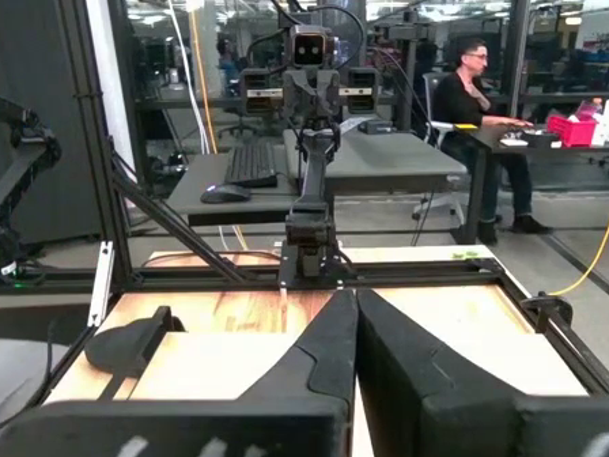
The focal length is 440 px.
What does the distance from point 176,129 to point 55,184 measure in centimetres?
107.0

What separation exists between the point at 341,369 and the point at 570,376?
40.8 centimetres

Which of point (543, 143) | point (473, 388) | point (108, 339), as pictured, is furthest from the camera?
point (543, 143)

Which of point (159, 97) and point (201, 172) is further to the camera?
point (159, 97)

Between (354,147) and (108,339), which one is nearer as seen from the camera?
(108,339)

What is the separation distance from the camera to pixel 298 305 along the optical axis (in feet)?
2.578

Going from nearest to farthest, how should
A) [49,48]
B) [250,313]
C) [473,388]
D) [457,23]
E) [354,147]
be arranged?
[473,388] → [250,313] → [354,147] → [49,48] → [457,23]

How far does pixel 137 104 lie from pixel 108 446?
400.9 cm

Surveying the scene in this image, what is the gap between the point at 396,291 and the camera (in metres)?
0.822

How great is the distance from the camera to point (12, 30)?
281.9cm

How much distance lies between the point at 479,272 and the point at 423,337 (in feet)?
2.791

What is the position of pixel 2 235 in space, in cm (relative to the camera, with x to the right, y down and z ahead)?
(-55.3, 1.4, 81.3)

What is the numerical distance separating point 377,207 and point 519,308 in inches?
119.01

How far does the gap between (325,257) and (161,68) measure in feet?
10.805

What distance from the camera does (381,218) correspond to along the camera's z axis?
352.0cm

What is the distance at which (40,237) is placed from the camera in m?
3.038

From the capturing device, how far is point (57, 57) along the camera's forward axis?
3031 mm

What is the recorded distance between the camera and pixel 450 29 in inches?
138.43

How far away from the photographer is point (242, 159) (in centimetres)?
143.5

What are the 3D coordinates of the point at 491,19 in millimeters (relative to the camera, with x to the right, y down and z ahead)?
(1501, -1672, 3480)

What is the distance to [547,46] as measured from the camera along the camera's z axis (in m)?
3.557

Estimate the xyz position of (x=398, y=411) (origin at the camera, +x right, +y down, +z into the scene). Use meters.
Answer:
(0.015, 0.028, 0.067)

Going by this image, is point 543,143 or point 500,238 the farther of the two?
point 500,238
